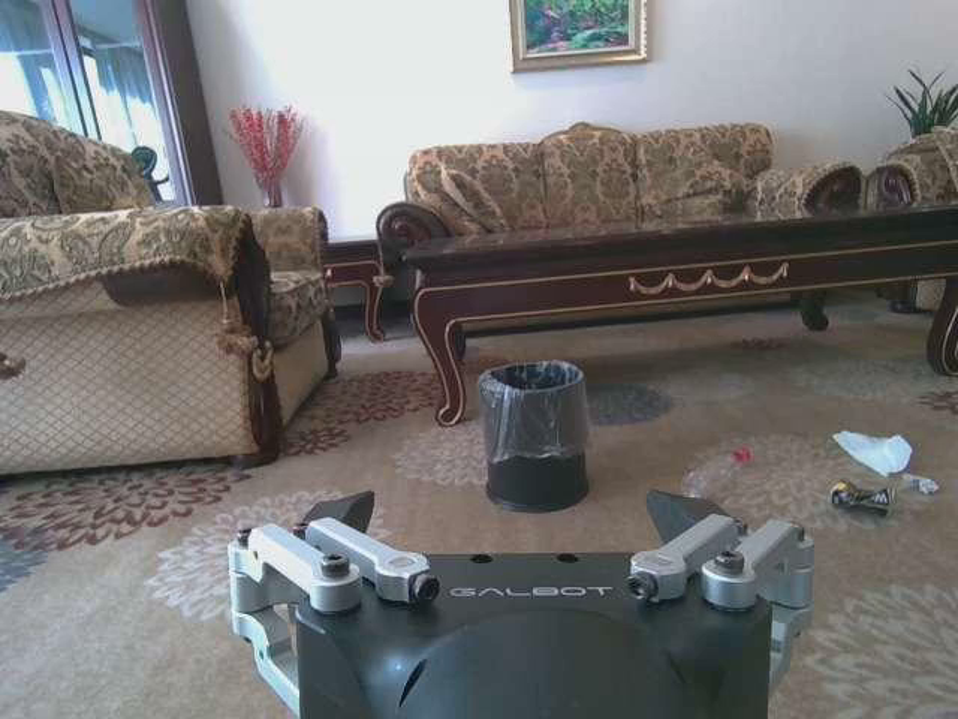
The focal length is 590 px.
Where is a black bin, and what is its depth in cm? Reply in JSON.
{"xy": [533, 403], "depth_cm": 113.9}
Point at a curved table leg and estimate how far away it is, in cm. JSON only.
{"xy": [816, 307], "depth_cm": 242.0}
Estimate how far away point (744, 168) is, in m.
3.24
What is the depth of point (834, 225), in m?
1.61
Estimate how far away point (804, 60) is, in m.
3.42
